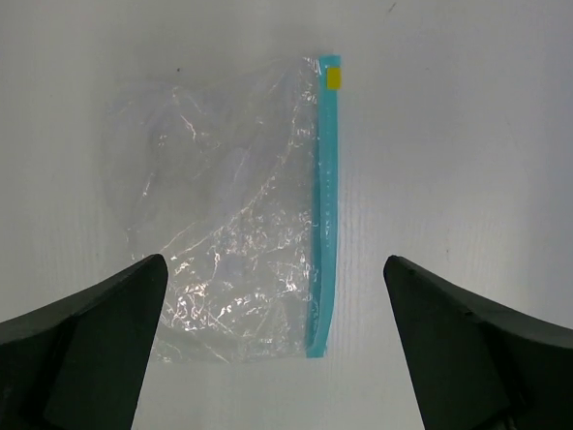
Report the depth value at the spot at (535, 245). It's roughly 0.300 m from the lens.
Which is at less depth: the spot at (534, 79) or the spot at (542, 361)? The spot at (542, 361) is nearer.
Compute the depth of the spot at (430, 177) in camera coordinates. Approximately 0.291 m.
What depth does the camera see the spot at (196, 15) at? Roughly 0.272 m.
